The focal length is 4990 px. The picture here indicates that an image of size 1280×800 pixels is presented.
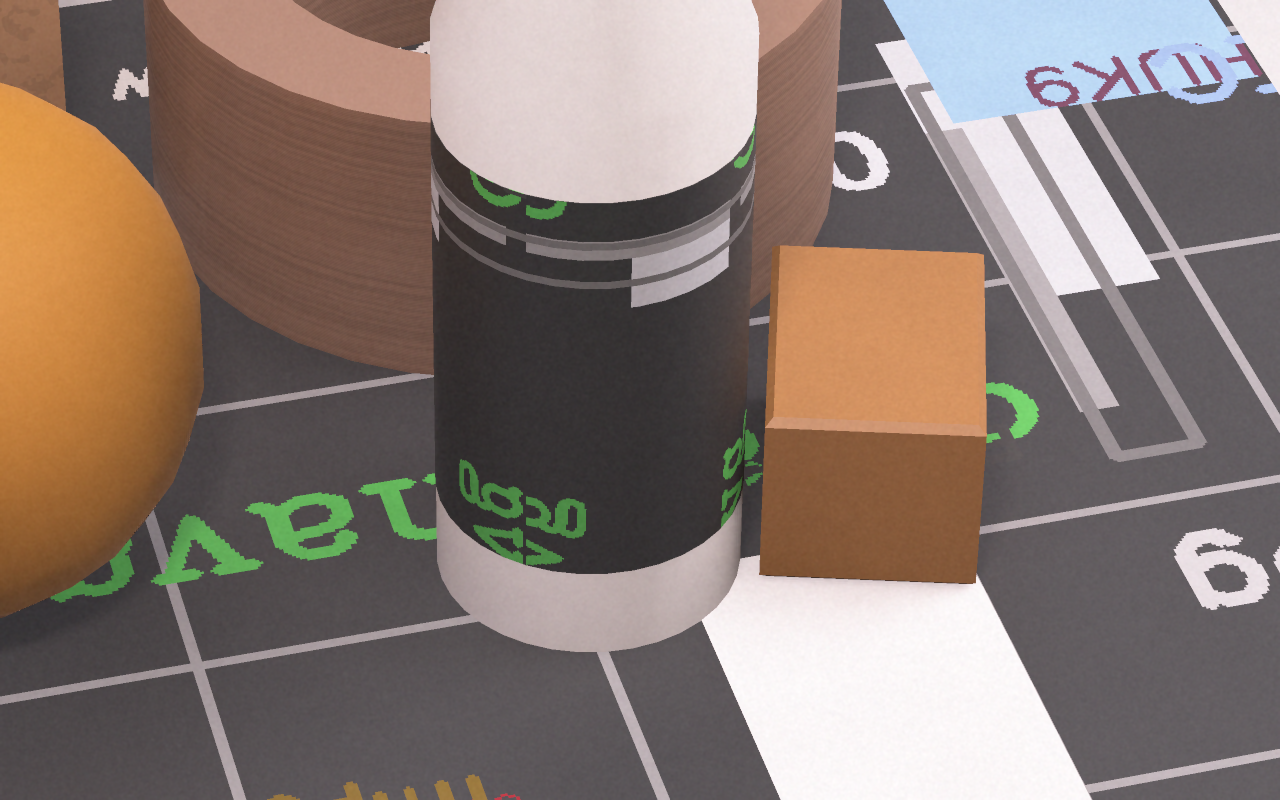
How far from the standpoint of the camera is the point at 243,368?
774 mm

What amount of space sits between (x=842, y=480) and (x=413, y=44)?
155 mm

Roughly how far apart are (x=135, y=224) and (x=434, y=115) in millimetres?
47

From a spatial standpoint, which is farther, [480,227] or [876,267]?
[876,267]

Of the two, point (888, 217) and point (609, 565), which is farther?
point (888, 217)

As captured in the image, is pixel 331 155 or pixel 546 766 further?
pixel 331 155

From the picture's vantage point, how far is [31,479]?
68.5cm

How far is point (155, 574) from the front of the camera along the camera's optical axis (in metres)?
0.74

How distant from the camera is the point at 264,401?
768mm

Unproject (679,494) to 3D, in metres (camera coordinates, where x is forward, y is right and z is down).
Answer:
(0.710, 0.006, 0.013)

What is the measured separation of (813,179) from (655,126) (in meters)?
0.13

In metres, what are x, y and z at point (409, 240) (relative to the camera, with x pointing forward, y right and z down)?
(0.758, -0.035, -0.024)

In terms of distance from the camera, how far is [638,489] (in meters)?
0.71

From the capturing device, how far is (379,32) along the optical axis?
33.02 inches

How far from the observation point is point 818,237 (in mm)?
803

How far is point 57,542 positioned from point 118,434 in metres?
0.02

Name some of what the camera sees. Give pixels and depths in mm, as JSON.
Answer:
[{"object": "block", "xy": [874, 415], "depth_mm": 719}]

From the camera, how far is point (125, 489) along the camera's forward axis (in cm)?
69.9
